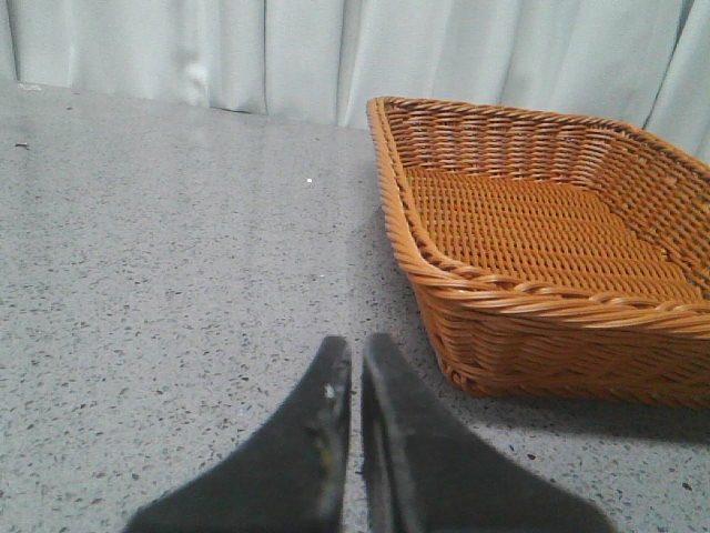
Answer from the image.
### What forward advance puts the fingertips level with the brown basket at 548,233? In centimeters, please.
Approximately 26.3 cm.

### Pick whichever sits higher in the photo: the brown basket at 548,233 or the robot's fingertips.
The brown basket at 548,233 is higher in the photo.

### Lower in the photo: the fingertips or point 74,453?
In the photo, point 74,453 appears lower than the fingertips.

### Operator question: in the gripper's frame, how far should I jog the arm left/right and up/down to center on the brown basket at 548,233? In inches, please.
Move the gripper 5.5 in right and 2.2 in down.

